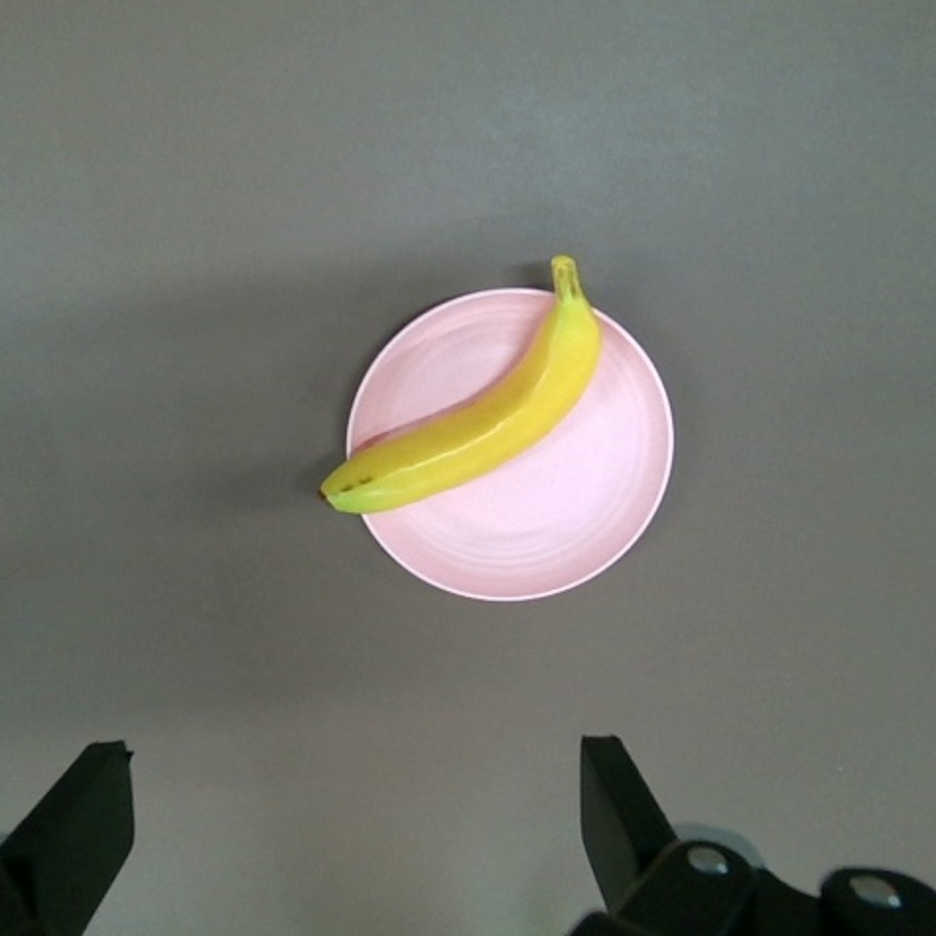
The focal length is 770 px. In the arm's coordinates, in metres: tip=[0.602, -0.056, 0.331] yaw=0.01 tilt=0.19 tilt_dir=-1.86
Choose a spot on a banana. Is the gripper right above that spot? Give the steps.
Banana: pixel (466, 442)
Going straight down, the gripper lands at: (414, 415)
Gap right in the picture ≈ 0.031 m
Gap up in the picture ≈ -0.007 m
Picture right, in the arm's axes = (cos(yaw), sin(yaw)) = (cos(0.01), sin(0.01)) = (1.000, 0.010)
Picture up, in the arm's axes = (-sin(yaw), cos(yaw)) = (-0.010, 1.000)
Move = gap right * picture right + gap up * picture up = 0.031 * (1.000, 0.010) + (-0.007) * (-0.010, 1.000) = (0.031, -0.007) m
Goal = tip + move = (0.602, -0.056) + (0.031, -0.007) = (0.633, -0.063) m
Length of the move = sqrt(0.031^2 + (-0.007)^2) = 0.032 m
Lined up (within 0.02 m)? 0.032 >= 0.02, so no
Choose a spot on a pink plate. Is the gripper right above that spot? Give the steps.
Pink plate: pixel (527, 531)
Going straight down, the gripper lands at: (414, 415)
Gap right in the picture ≈ 0.073 m
Gap up in the picture ≈ -0.078 m
Picture right, in the arm's axes = (cos(yaw), sin(yaw)) = (cos(0.01), sin(0.01)) = (1.000, 0.010)
Picture up, in the arm's axes = (-sin(yaw), cos(yaw)) = (-0.010, 1.000)
Move = gap right * picture right + gap up * picture up = 0.073 * (1.000, 0.010) + (-0.078) * (-0.010, 1.000) = (0.074, -0.077) m
Goal = tip + move = (0.602, -0.056) + (0.074, -0.077) = (0.676, -0.133) m
Length of the move = sqrt(0.074^2 + (-0.077)^2) = 0.107 m
Lined up (within 0.02 m)? 0.107 >= 0.02, so no
